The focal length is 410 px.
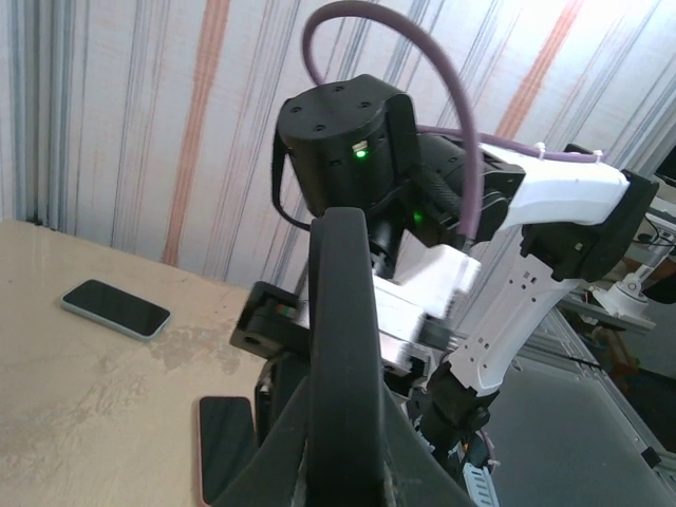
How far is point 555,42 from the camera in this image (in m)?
0.663

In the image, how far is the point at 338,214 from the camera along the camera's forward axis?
10.1cm

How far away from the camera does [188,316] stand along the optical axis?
0.688 metres

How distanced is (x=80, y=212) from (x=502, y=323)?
787 millimetres

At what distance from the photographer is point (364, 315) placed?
7.6 cm

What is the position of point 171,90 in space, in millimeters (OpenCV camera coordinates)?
(-279, -276, 702)

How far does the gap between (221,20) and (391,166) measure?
571 mm

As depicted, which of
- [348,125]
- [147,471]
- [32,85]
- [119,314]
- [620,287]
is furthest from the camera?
[620,287]

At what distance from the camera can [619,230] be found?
1.326 feet

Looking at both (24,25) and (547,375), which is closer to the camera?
(24,25)

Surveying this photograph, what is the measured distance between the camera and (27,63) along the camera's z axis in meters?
0.654

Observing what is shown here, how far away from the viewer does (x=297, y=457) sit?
0.062 m

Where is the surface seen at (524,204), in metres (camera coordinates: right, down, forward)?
(0.154, -0.038, 0.331)

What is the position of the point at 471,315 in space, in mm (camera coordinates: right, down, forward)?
(306, 143, 914)

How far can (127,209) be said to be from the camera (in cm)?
80.5

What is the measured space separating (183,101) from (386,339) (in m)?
0.694

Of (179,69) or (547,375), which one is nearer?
(179,69)

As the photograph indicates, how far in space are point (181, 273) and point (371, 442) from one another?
0.773m

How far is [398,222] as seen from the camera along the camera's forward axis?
0.261 meters

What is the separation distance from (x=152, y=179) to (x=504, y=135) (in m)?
0.653

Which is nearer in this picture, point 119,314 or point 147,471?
point 147,471

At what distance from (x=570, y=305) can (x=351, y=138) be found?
4.441 ft

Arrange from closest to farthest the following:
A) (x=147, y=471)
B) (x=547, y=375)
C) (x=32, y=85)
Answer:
(x=147, y=471), (x=32, y=85), (x=547, y=375)
